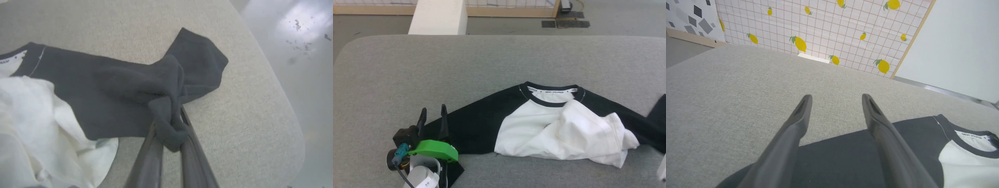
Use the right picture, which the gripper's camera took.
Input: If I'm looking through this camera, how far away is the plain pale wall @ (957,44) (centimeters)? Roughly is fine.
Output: About 88 cm
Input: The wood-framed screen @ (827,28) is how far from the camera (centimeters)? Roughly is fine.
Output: About 78 cm
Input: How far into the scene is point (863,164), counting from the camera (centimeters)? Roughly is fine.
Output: About 16 cm
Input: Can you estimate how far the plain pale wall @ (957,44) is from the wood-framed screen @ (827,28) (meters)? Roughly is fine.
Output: About 0.95 m
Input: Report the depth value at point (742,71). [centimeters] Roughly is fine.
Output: About 26 cm
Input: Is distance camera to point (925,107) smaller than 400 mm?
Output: Yep
